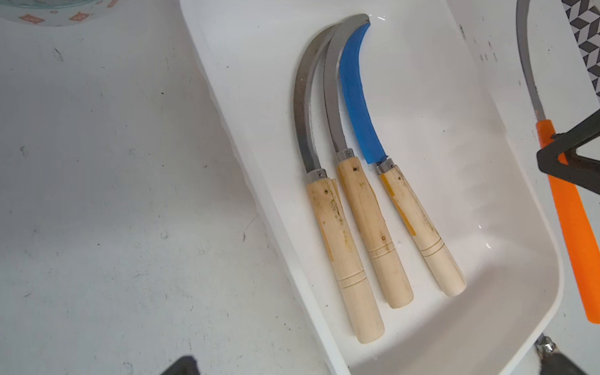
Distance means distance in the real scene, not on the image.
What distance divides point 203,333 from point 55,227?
0.11m

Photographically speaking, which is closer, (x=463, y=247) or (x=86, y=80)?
(x=86, y=80)

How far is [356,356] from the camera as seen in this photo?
287mm

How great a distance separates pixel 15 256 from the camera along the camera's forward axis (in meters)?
0.23

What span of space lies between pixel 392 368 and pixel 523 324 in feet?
0.38

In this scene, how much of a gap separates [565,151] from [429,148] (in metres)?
0.16

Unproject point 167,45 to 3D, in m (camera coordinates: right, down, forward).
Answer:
(-0.104, -0.108, 0.294)

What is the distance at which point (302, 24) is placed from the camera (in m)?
0.35

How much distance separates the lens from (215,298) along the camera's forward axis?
26.5 centimetres

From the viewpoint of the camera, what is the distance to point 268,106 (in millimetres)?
316

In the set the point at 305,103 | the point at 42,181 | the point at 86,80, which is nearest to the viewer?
the point at 42,181

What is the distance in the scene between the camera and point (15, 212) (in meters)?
0.24

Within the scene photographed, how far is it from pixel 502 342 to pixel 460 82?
0.24m

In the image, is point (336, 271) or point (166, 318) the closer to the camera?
point (166, 318)

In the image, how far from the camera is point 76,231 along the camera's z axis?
9.72 inches

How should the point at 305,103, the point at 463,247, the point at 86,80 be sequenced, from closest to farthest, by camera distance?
1. the point at 86,80
2. the point at 305,103
3. the point at 463,247

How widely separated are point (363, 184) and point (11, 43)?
26.9 centimetres

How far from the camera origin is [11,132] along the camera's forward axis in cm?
24.7

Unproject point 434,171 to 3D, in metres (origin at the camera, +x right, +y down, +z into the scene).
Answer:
(0.153, -0.016, 0.368)

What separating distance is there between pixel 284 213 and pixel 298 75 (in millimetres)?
124

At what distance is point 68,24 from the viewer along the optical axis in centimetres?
25.2

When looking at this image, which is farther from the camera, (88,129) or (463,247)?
(463,247)

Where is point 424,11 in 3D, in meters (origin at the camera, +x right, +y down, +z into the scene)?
(0.138, -0.181, 0.353)
